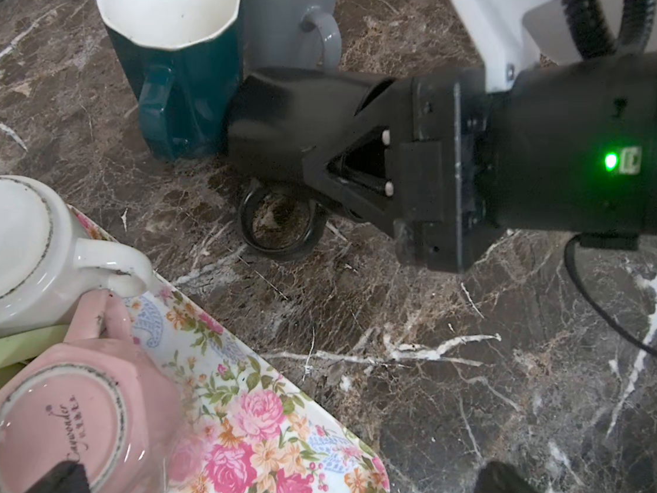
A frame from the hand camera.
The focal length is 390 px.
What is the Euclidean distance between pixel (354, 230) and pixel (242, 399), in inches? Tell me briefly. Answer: Straight-line distance, pixel (354, 230) to pixel (242, 399): 5.7 in.
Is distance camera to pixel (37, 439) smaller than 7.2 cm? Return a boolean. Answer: False
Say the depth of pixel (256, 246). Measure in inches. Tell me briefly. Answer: Pixel (256, 246) sits 11.5 in from the camera.
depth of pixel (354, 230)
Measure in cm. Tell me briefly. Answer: The z-distance from the camera to pixel (354, 230) is 31.3 cm.
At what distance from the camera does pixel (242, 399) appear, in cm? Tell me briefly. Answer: Pixel (242, 399) is at a depth of 24.6 cm.
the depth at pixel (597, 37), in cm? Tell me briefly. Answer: Measured from the camera, pixel (597, 37) is 15.2 cm away.
